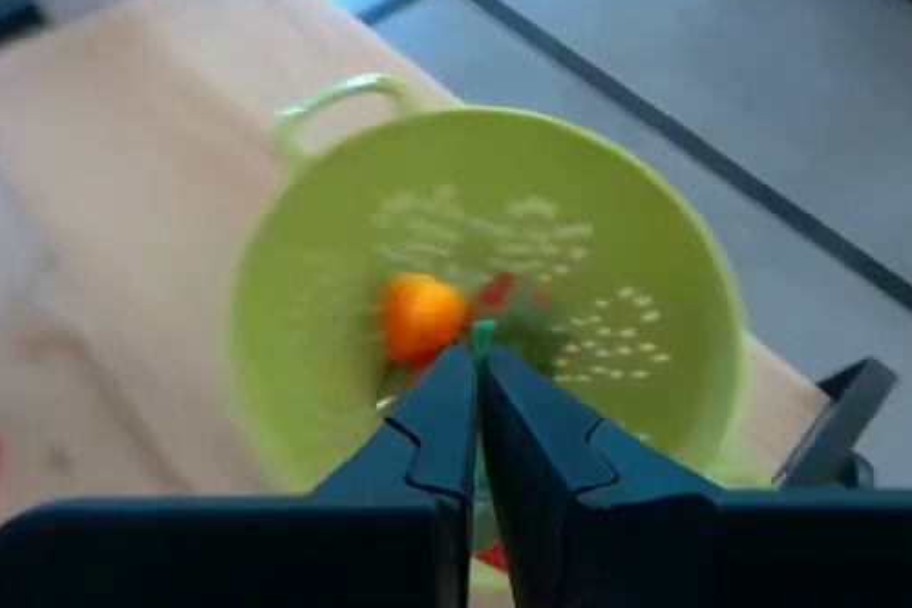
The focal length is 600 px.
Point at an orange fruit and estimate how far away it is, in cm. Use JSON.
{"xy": [424, 305], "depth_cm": 20.9}
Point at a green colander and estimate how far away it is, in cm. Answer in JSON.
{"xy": [465, 194], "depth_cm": 23.0}
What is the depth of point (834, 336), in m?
1.377
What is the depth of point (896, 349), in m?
1.368
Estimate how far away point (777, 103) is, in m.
1.751
